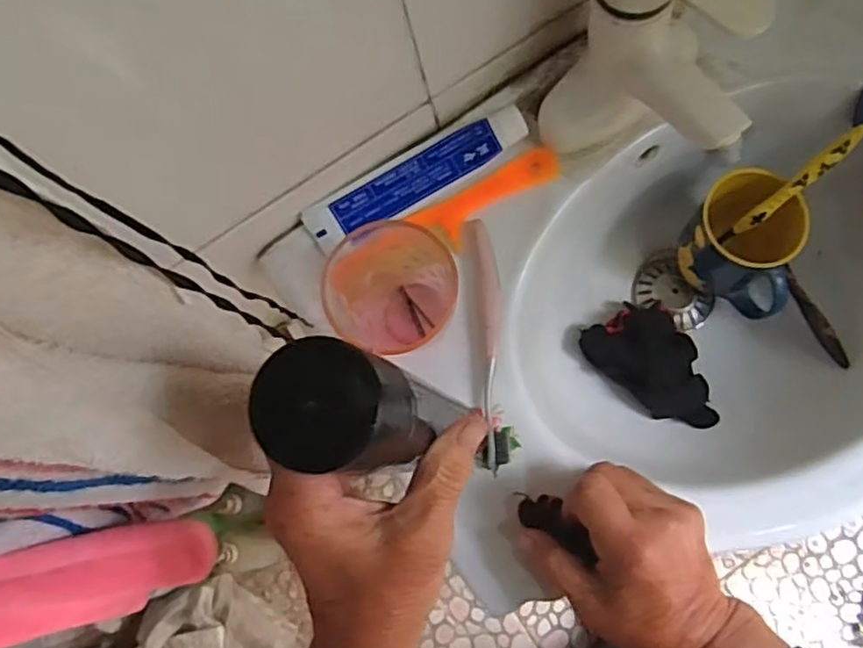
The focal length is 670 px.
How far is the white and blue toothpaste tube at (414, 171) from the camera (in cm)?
51.3
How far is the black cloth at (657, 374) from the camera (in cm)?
59.6
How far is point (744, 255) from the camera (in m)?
0.544
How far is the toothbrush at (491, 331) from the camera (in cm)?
49.3
